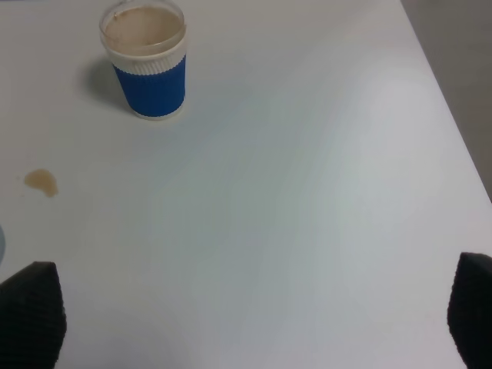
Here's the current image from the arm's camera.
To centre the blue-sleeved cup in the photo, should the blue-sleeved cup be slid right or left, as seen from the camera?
right
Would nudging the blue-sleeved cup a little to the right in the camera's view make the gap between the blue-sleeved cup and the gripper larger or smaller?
smaller
